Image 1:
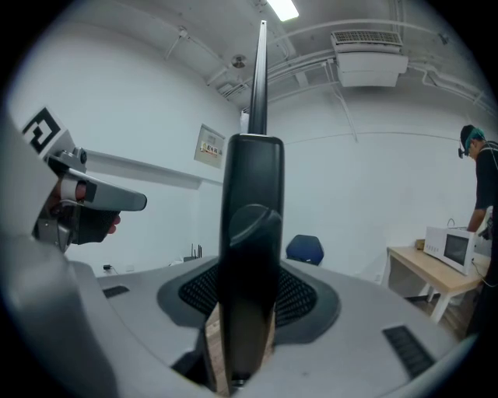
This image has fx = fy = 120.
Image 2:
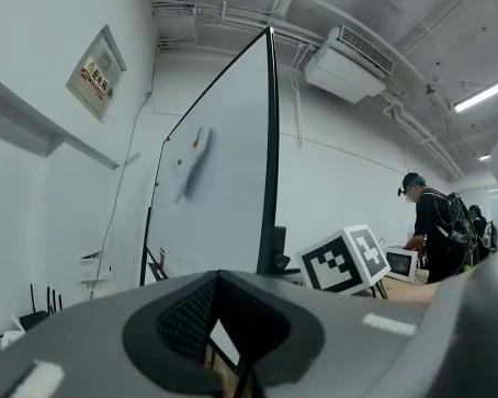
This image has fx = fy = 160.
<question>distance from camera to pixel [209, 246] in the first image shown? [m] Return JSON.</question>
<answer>{"result_m": 1.65}</answer>
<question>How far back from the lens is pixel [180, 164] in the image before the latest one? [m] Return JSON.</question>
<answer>{"result_m": 1.23}</answer>
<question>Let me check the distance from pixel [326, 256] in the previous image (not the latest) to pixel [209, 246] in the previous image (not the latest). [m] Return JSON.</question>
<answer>{"result_m": 1.63}</answer>
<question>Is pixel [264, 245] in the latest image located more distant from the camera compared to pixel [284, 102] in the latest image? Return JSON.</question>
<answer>{"result": false}</answer>
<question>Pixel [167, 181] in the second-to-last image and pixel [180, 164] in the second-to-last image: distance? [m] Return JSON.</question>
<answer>{"result_m": 0.28}</answer>
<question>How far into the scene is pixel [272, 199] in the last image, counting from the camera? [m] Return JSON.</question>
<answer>{"result_m": 0.30}</answer>
